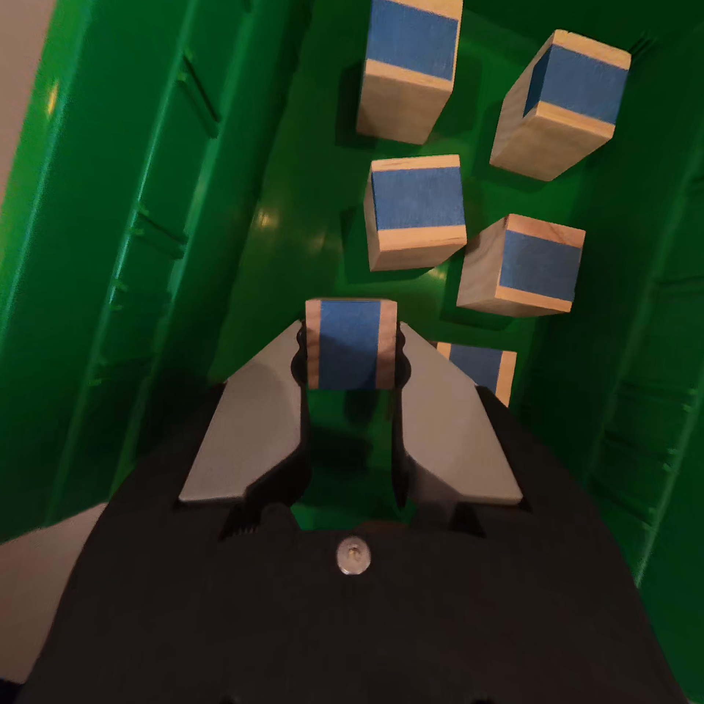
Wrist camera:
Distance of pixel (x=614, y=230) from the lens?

15.6 cm.

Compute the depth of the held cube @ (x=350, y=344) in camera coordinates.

12.5 cm.

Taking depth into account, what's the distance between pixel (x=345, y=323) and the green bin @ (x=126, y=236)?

7.7 cm.

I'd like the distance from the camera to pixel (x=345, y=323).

12.4 cm.

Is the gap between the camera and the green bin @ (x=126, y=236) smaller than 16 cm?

Yes.

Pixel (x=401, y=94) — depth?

13.3 cm.

